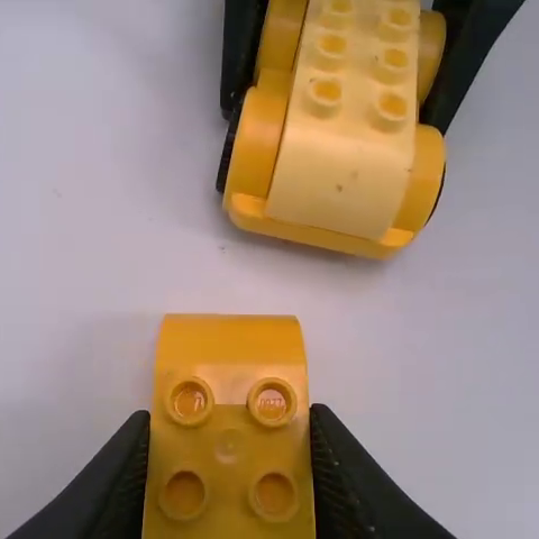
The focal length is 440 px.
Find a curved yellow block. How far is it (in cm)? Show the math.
Pixel: (229, 450)
Edges: (149, 426), (309, 426)
Apparent size = 309 - 149 = 160 px
Real size ~ 3.1 cm
Depth = focal length * real size / apparent size = 440 * 3.1 / 160 = 8.5 cm
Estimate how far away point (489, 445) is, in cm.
11.8
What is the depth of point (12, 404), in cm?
11.1
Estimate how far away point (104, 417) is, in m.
0.112
